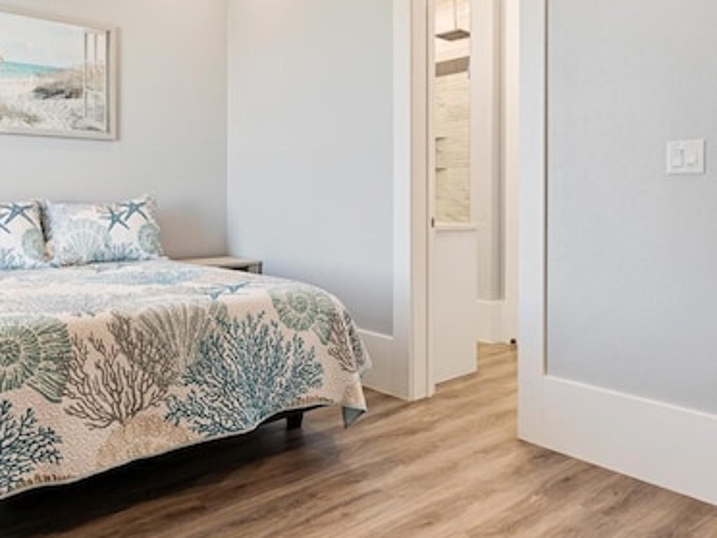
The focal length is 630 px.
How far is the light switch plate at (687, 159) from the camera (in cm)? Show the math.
Opposite edges: (665, 156), (705, 156)
Actual size ≈ 13.3 cm
Apparent size = 705 − 665 = 40 px
Depth = focal length × actual size / apparent size = 630 × 13.3 / 40 = 209.5 cm
